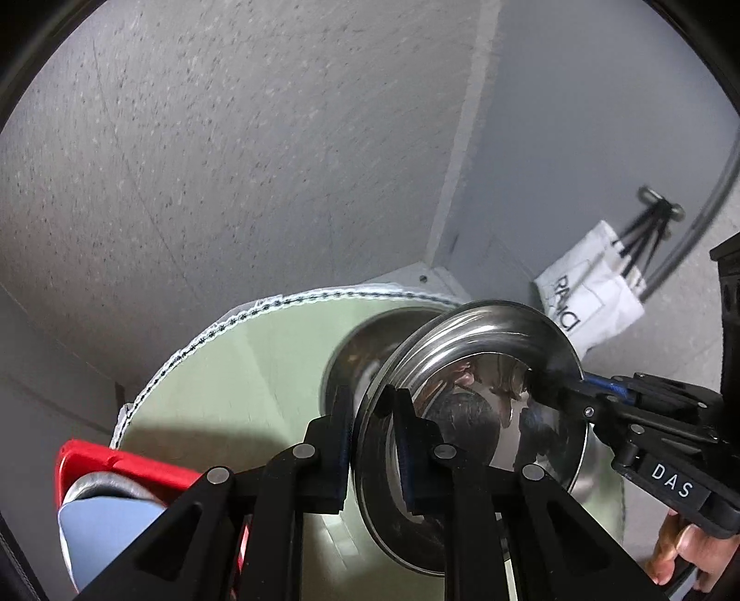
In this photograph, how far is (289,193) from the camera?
0.91 m

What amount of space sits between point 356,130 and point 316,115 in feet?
0.55

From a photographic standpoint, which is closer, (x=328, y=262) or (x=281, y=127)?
(x=281, y=127)

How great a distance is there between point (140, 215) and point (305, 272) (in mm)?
774

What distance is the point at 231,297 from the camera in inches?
44.56

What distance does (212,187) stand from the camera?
2.373 feet

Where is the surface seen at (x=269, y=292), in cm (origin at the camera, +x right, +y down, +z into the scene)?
(-45.7, -4.9, 123.8)

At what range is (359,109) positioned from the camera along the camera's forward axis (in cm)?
77.2

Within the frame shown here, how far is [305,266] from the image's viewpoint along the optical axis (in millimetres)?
1237

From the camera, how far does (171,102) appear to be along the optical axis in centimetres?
44.5

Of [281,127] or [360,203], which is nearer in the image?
[281,127]

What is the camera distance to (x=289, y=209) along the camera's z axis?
96.0cm

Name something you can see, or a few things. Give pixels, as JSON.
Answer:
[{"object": "round green table", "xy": [241, 370]}, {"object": "shiny steel plate", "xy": [467, 411]}, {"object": "red bin", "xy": [107, 467]}]

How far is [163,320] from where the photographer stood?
97.6 cm

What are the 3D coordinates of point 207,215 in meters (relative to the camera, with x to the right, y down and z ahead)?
(-0.526, -0.284, 0.782)

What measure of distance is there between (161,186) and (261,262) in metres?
0.53

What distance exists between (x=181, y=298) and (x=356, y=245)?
81.9 centimetres

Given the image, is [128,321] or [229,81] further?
[128,321]
